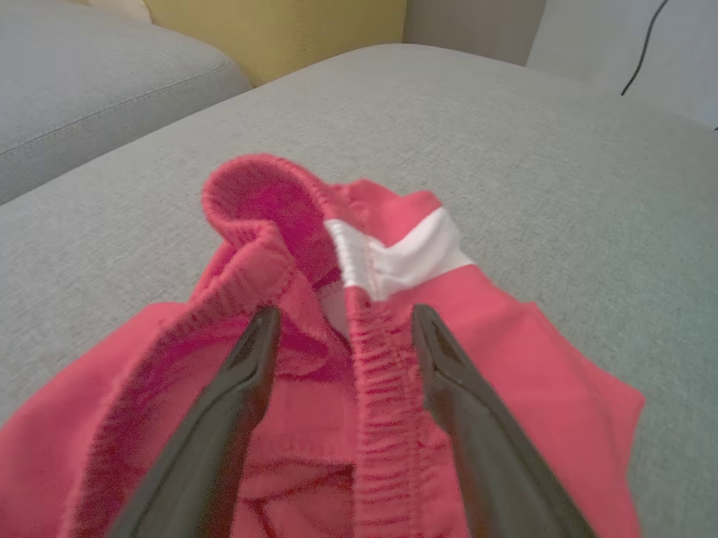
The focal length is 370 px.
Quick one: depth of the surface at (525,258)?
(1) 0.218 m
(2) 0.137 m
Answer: 1
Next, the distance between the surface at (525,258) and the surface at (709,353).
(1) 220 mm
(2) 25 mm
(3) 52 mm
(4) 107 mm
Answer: 4
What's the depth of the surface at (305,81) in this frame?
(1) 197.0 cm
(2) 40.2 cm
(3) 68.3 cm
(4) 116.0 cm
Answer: 2
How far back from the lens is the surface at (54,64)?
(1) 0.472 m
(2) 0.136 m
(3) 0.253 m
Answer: 1
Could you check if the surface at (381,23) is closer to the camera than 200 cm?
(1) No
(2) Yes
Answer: 2
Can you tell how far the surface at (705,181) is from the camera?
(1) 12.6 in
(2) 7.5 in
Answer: 1
